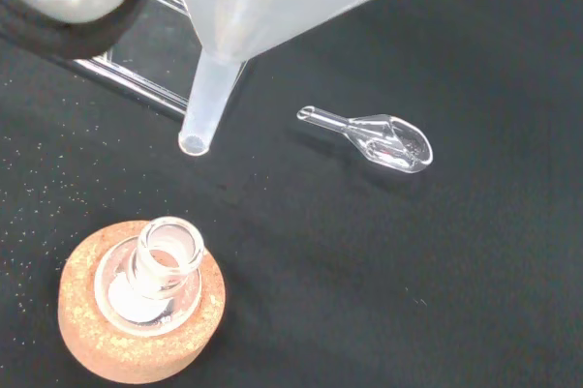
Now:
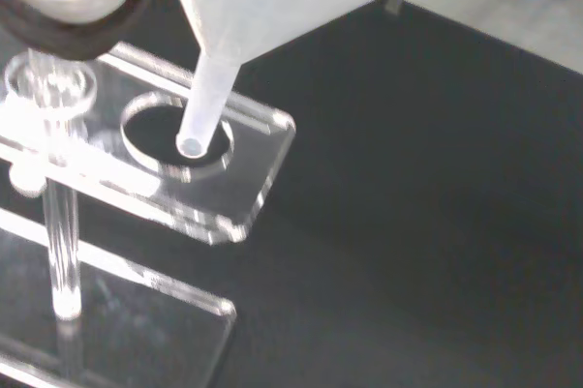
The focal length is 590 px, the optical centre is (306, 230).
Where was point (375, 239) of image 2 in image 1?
[378, 9]
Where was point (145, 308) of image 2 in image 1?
[175, 22]
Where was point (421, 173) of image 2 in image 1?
out of view
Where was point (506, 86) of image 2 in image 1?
out of view
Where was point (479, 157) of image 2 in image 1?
out of view
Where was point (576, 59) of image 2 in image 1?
out of view
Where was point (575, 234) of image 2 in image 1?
[550, 38]
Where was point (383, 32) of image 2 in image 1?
out of view
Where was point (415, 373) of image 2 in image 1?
[411, 114]
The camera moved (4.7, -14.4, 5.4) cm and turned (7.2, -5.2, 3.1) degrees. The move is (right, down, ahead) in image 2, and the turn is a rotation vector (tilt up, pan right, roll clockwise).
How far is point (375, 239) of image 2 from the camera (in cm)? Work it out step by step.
Same point in image 1: (378, 9)
Lens distortion: small
With the camera's turn undone = (378, 9) rotated by (-7.2, 5.2, -3.1) degrees = (419, 83)
Disparity in y = 83 - 239 = -156 px
Pixels from centre = 83 - 230 = -147 px
Depth = (focal length × move down - pixels from centre × move ahead) / disparity = (590 × (-14.4) - (-147) × 5.4) / (-156) = (-8496 - (-793.8)) / (-156) = -7702.2 / (-156) = 49.4 cm
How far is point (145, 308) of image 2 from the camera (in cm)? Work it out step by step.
Same point in image 1: (175, 22)
Lens distortion: small
With the camera's turn undone = (175, 22) rotated by (-7.2, 5.2, -3.1) degrees = (225, 110)
Disparity in y = 110 - 308 = -198 px
Pixels from centre = 110 - 230 = -120 px
Depth = (focal length × move down - pixels from centre × move ahead) / disparity = (590 × (-14.4) - (-120) × 5.4) / (-198) = (-8496 - (-648)) / (-198) = -7848 / (-198) = 39.6 cm
